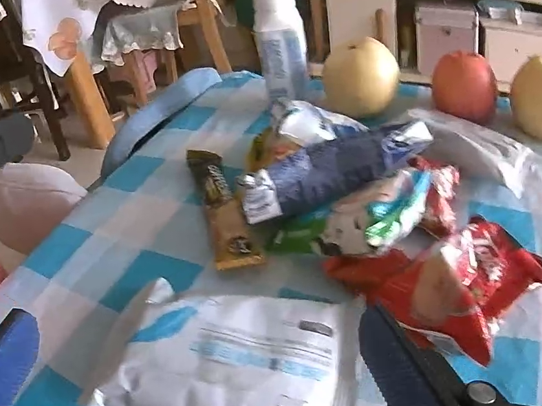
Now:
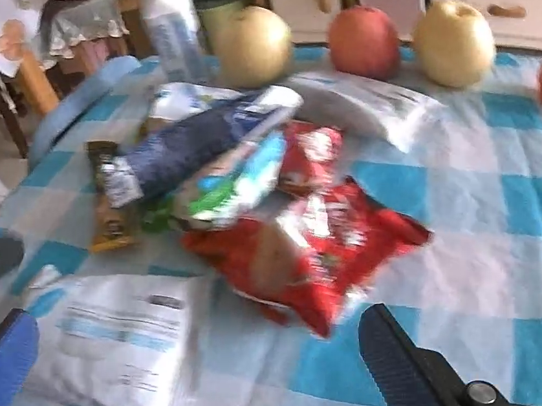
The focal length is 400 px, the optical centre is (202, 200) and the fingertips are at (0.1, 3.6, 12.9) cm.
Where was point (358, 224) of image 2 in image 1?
[499, 261]
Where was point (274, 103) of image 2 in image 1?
[415, 135]
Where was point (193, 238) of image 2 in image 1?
[336, 263]
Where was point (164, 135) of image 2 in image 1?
[310, 153]
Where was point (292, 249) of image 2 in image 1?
[456, 281]
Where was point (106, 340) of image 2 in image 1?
[255, 367]
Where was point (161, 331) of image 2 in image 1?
[314, 360]
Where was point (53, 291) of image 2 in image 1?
[180, 309]
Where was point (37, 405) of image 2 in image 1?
out of view
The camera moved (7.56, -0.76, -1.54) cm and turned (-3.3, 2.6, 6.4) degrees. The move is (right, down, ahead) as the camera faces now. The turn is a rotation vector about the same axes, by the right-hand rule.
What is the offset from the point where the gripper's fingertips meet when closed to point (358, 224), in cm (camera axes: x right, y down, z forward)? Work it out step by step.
Same point in image 1: (499, 261)
Lens distortion: too large to triangulate
Depth by eye: about 19.4 cm
Right of the camera: about 8.0 cm
Down from the camera: about 1.2 cm
From the fingertips = (right, down, depth) - fingertips = (8.0, 1.2, 19.4) - (0.1, 3.6, 12.9) = (7.9, -2.4, 6.5) cm
Between the fingers? no
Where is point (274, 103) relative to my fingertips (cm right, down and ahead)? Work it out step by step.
Same point in image 1: (415, 135)
Lens distortion: too large to triangulate
Depth by eye: about 24.3 cm
Right of the camera: about 4.5 cm
Down from the camera: about -6.1 cm
From the fingertips = (right, down, depth) - fingertips = (4.5, -6.1, 24.3) - (0.1, 3.6, 12.9) = (4.4, -9.7, 11.4) cm
Between the fingers? no
